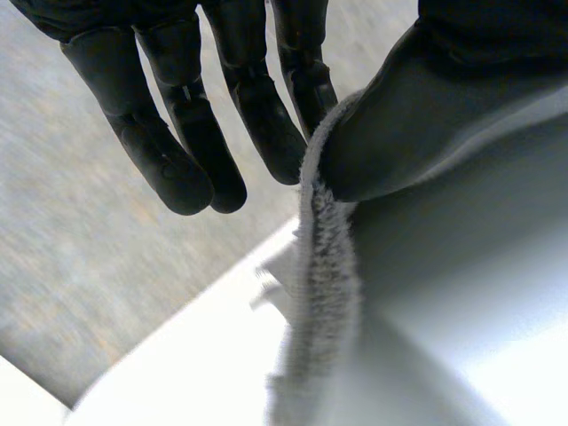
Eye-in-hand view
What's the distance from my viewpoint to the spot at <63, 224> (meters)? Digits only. 0.453
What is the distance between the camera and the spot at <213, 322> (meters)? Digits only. 0.421
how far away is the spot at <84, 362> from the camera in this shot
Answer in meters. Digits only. 0.487
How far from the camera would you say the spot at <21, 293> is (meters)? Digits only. 0.451
